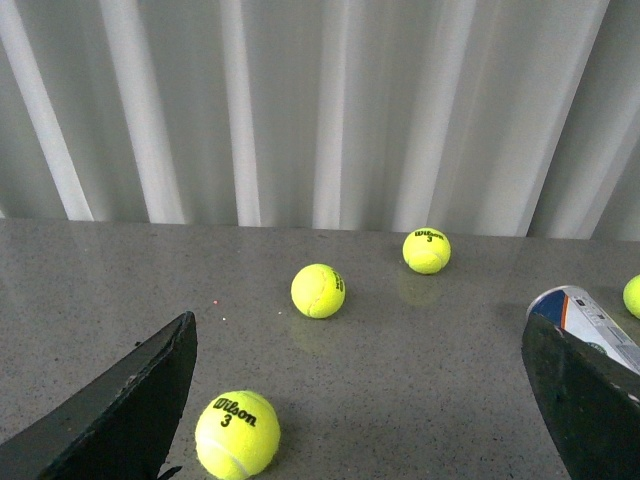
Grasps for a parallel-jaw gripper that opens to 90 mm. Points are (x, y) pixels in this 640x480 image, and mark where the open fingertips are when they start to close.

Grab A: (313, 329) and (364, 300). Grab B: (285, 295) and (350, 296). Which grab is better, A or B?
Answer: B

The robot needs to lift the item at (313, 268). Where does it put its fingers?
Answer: [[286, 292], [348, 293]]

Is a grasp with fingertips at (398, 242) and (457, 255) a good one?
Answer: Yes

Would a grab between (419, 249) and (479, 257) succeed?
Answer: No

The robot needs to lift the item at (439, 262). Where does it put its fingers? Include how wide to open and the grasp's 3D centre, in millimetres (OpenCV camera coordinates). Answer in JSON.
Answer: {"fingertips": [[397, 245], [456, 254]], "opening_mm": 90, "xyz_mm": [163, 6, 606]}

